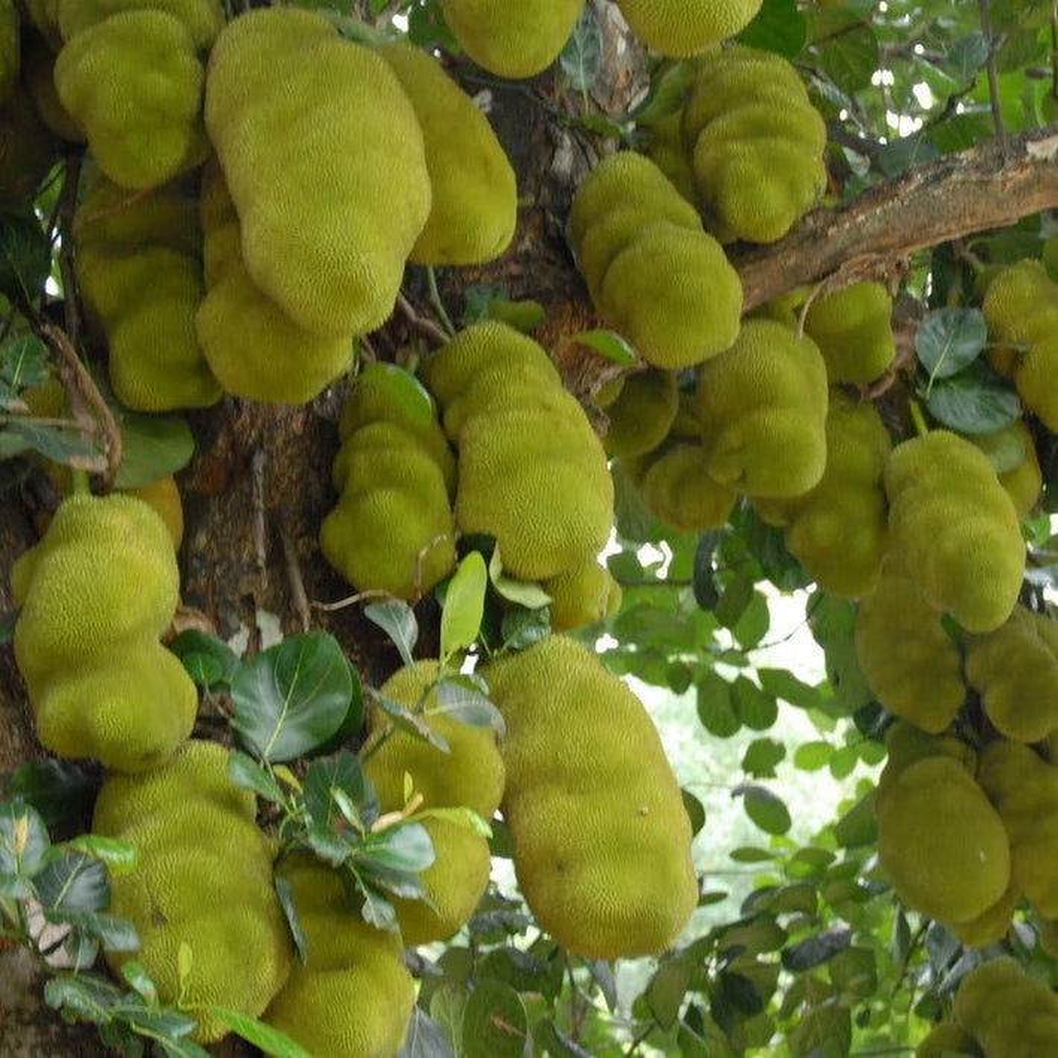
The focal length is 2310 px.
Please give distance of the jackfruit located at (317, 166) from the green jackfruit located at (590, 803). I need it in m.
0.81 meters
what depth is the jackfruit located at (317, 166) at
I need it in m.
2.67 meters
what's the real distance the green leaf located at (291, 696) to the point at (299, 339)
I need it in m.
0.44 meters
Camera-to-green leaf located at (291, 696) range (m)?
2.64 meters
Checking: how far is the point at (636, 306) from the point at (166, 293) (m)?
0.68 meters
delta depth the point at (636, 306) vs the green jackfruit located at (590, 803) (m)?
0.55 meters
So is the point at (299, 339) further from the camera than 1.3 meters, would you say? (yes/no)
yes
